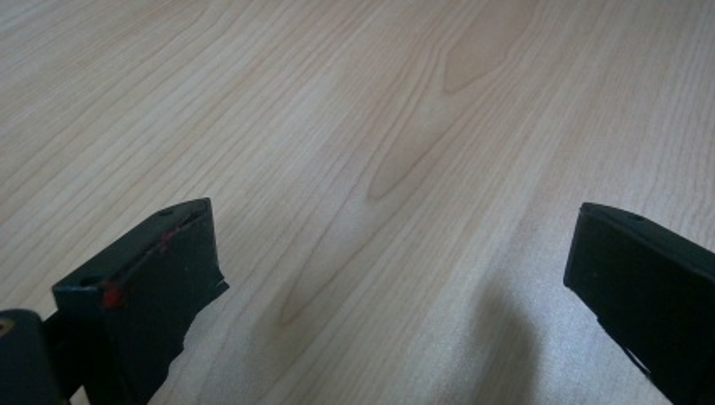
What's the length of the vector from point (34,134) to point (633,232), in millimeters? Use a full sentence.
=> In the real scene, point (34,134) and point (633,232) are separated by 206mm, point to point.
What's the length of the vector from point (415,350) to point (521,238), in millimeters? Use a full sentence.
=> In the real scene, point (415,350) and point (521,238) are separated by 50mm, point to point.
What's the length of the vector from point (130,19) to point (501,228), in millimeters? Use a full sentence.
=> In the real scene, point (130,19) and point (501,228) are separated by 202mm, point to point.
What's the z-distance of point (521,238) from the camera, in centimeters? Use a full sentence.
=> Point (521,238) sits 12.0cm from the camera.
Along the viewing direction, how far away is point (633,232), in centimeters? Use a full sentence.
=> The estimated depth of point (633,232) from the camera is 7.1cm.
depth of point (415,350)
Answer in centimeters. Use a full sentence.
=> From the viewpoint of this photo, point (415,350) is 10.5cm away.
